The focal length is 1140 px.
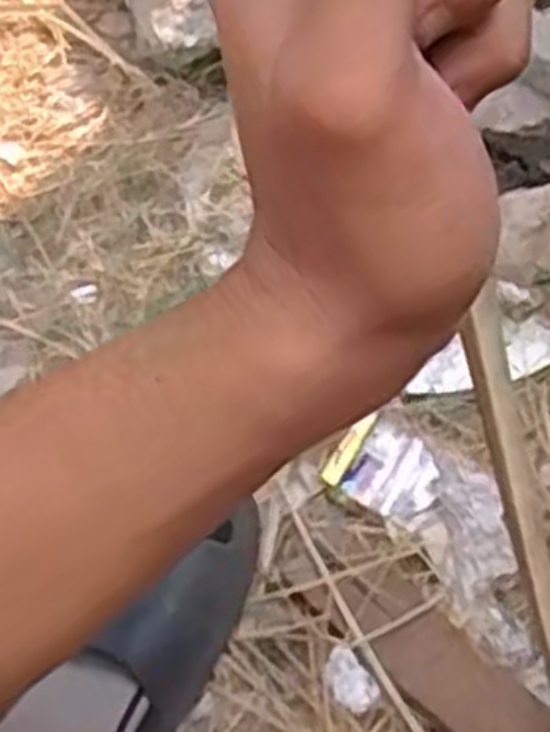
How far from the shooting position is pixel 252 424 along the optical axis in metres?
0.241

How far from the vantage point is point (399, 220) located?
0.203 meters

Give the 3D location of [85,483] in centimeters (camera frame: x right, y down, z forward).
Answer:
(-3.9, 2.4, 24.9)

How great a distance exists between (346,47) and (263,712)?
0.645m

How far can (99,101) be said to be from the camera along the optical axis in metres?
1.015

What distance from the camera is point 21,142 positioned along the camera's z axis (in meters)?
1.013

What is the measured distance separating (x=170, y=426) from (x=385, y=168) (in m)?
0.077

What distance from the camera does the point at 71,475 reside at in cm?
25.0

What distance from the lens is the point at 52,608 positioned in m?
0.263

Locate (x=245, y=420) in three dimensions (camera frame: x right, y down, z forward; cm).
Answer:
(-0.6, 1.1, 24.0)

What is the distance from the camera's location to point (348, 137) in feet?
0.633

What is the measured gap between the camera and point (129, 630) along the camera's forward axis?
730 mm

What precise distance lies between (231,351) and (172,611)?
532 millimetres

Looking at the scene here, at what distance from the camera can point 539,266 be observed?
0.878 metres

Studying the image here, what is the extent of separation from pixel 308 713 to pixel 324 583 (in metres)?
0.082

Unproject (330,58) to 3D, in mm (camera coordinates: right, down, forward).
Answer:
(9, -51, 185)
